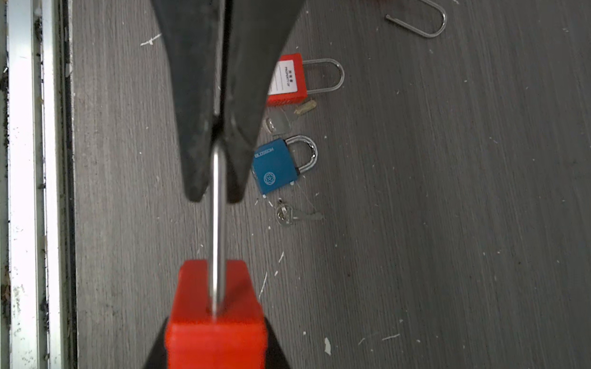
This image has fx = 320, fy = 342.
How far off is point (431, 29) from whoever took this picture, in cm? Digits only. 34.7
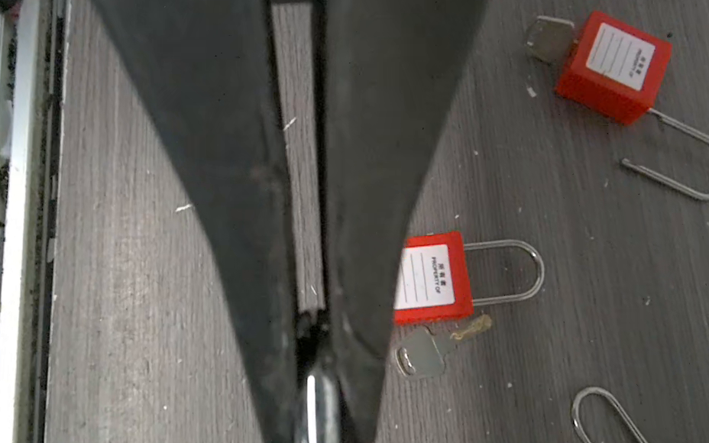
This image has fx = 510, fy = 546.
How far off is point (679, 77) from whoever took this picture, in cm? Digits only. 31.3
